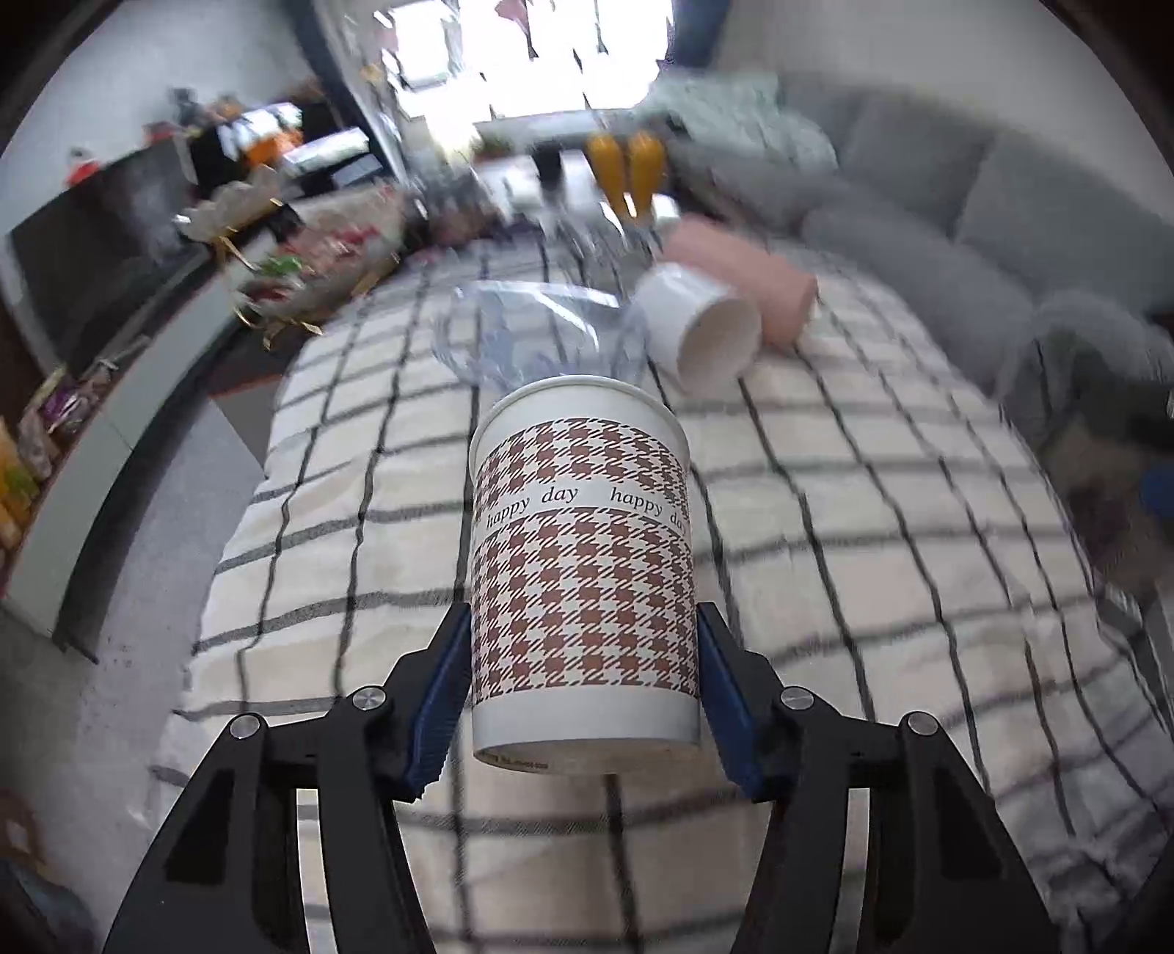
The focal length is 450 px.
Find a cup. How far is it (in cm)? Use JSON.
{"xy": [582, 566], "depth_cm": 9.2}
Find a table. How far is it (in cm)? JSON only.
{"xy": [881, 558], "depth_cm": 18.7}
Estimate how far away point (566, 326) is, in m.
0.228
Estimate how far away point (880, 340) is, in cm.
30.0
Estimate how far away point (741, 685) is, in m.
0.080
